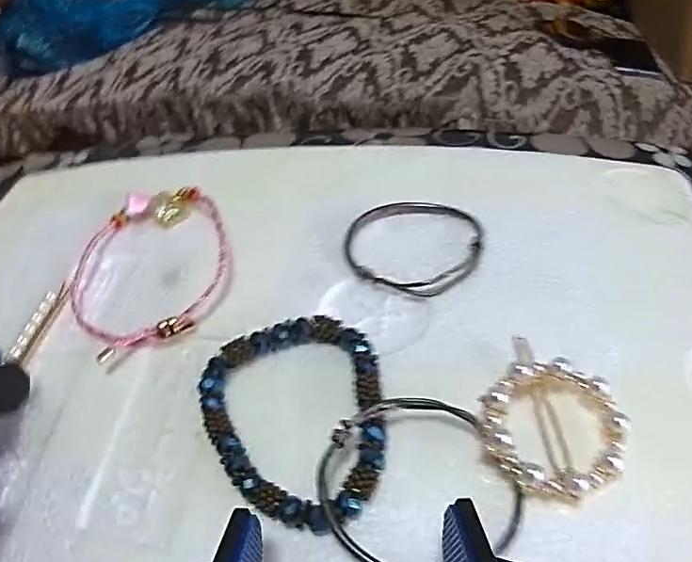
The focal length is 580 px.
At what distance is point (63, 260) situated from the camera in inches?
8.93

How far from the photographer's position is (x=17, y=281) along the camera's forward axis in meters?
0.224

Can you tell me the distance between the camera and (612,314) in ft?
0.556

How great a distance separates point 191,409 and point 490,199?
0.133 metres

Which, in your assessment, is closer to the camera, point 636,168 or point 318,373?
point 318,373

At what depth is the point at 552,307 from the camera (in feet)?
0.572

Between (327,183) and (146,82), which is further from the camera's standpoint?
(146,82)

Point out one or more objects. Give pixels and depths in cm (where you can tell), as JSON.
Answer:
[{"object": "thin metal ring bracelet", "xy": [411, 493]}, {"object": "round pearl brooch", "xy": [553, 432], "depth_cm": 14.1}, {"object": "dark beaded bracelet", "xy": [294, 423]}]

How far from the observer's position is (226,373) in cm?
16.7

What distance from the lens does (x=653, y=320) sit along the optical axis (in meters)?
0.167

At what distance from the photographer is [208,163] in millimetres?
261

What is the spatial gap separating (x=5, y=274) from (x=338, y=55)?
0.701 meters

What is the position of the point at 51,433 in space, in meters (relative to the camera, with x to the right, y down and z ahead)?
(-0.094, 0.045, 0.163)

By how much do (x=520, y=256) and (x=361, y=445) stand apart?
0.295 ft

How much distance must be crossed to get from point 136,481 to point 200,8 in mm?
1227

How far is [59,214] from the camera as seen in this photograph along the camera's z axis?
255 millimetres

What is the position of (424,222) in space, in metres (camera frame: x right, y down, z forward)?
(0.028, -0.022, 0.210)

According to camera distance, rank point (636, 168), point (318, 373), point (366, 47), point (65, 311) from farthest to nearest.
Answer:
point (366, 47) > point (636, 168) > point (65, 311) > point (318, 373)
